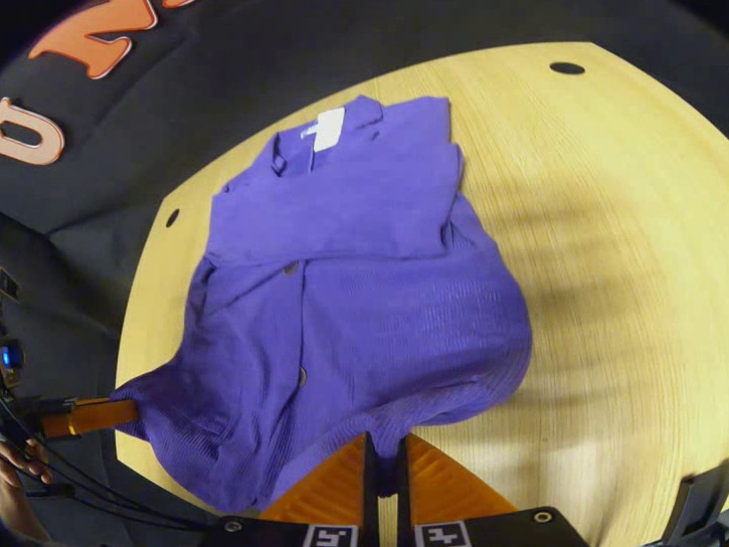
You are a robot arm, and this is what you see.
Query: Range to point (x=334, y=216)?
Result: 330 millimeters.
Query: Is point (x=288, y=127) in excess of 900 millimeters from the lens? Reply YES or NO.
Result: NO.
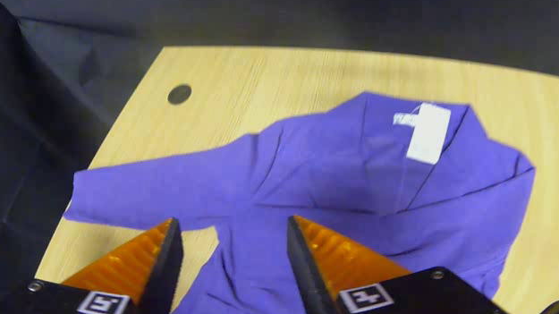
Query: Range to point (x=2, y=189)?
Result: 600 millimeters.
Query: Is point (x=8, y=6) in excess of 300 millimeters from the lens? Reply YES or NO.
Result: YES.
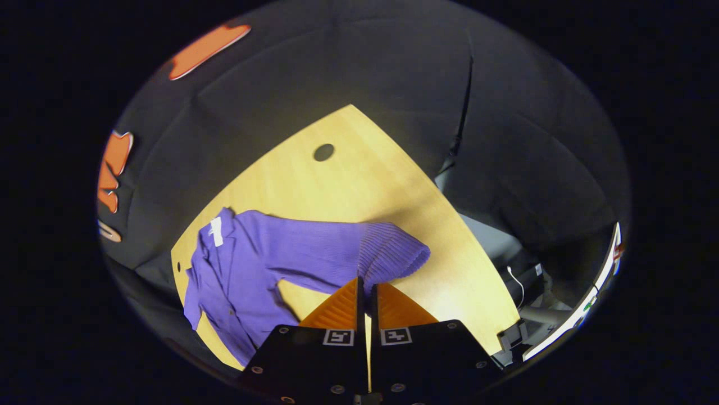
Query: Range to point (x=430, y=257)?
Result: 252 millimeters.
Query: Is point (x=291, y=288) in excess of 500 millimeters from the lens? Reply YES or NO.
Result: NO.
